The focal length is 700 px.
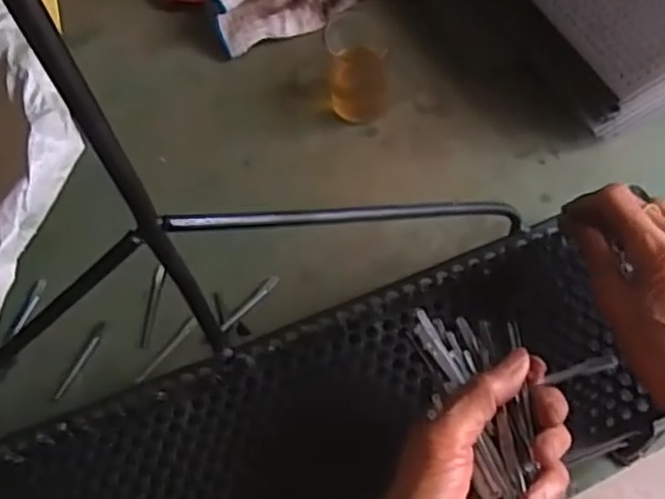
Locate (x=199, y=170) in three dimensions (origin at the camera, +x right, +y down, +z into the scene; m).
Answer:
(-0.113, -0.068, 0.599)

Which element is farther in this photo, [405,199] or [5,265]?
[405,199]

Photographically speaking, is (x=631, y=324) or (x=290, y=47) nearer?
(x=631, y=324)

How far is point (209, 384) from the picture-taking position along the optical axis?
0.444m

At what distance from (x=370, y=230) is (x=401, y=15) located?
0.777 ft

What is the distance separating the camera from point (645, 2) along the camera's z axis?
22.07 inches

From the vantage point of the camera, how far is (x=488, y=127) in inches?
23.80

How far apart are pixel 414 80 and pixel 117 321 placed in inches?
12.99

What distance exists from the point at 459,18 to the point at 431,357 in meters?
0.359

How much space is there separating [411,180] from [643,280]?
0.832ft

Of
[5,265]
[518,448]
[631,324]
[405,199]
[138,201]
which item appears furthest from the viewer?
[405,199]

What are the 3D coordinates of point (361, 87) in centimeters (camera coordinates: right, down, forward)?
(2.5, -13.8, 60.0)

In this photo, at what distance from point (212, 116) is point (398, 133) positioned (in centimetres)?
16.6

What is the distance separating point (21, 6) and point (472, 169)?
43.9 centimetres

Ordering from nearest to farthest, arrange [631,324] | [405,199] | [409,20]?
[631,324] → [405,199] → [409,20]

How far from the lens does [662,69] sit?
1.776 ft

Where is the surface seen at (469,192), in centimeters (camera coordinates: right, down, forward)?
(11.5, -4.8, 58.6)

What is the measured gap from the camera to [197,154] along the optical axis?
1.990ft

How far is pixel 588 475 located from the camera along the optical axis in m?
0.470

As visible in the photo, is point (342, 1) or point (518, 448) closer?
point (518, 448)

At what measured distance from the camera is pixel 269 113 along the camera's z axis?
62.9 centimetres

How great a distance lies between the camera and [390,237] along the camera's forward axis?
1.811 ft

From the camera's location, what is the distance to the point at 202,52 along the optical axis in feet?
2.210
